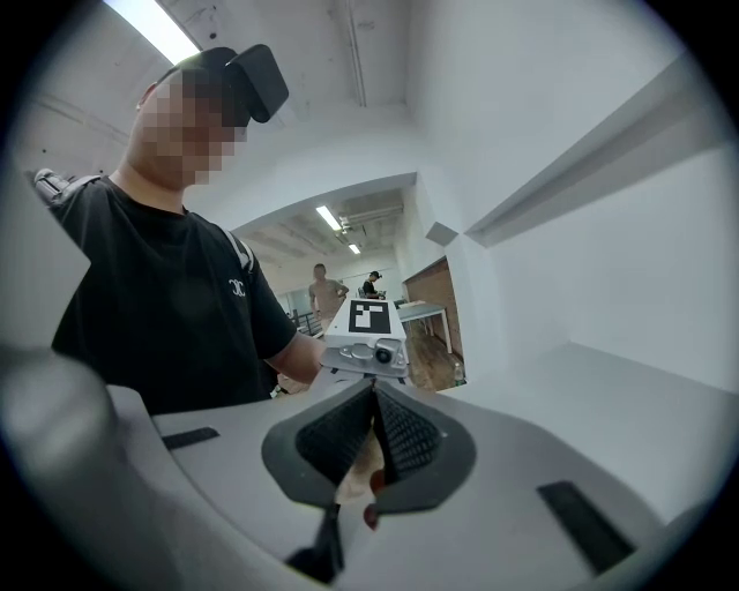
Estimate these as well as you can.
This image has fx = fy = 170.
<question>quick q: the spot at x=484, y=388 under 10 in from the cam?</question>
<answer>No.</answer>
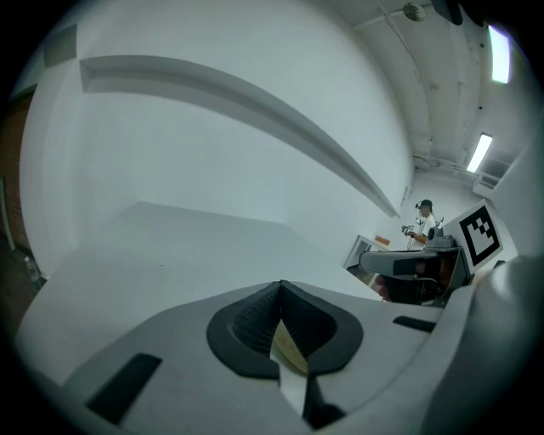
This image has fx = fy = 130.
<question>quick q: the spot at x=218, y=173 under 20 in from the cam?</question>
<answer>No.</answer>
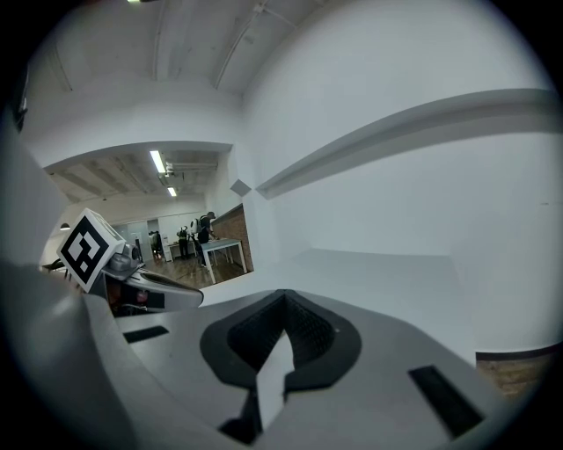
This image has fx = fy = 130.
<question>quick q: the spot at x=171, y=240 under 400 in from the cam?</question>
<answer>Yes.</answer>
